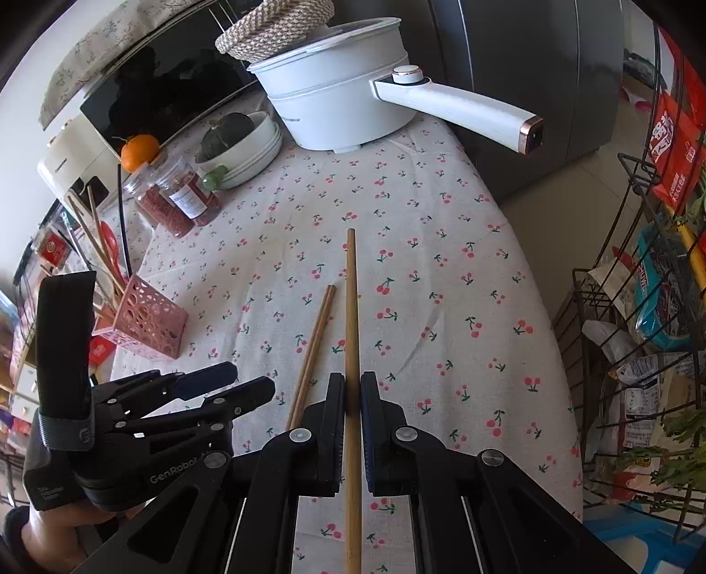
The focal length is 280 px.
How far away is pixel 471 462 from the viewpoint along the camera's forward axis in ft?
0.210

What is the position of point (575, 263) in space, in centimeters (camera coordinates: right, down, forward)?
(53.0, -6.8, 50.9)

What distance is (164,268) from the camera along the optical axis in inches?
15.38

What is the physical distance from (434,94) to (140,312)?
0.391m

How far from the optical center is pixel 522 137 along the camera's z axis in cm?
17.6

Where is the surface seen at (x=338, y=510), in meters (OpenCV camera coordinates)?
(-0.011, 0.164, 0.157)

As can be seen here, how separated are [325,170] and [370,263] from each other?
0.192 meters

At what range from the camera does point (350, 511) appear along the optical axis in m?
0.091

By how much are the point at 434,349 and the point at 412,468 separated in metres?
0.148

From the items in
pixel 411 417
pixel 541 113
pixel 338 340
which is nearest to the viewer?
pixel 411 417

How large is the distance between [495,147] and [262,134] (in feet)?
1.458

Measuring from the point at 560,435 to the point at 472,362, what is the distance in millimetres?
93

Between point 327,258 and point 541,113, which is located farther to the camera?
point 541,113

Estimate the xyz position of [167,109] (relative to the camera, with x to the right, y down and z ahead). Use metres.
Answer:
(-0.391, -0.388, 0.403)

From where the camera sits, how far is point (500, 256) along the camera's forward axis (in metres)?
0.227

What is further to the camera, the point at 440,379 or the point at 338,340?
the point at 338,340

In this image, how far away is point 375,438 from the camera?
0.074m

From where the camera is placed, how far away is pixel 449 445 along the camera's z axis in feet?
0.531

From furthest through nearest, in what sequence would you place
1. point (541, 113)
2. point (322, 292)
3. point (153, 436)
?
point (541, 113), point (322, 292), point (153, 436)

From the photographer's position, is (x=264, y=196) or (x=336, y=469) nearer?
(x=336, y=469)

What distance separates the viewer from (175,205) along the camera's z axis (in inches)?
14.91

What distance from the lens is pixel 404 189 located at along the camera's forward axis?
1.014 ft

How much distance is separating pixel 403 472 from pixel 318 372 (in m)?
0.170
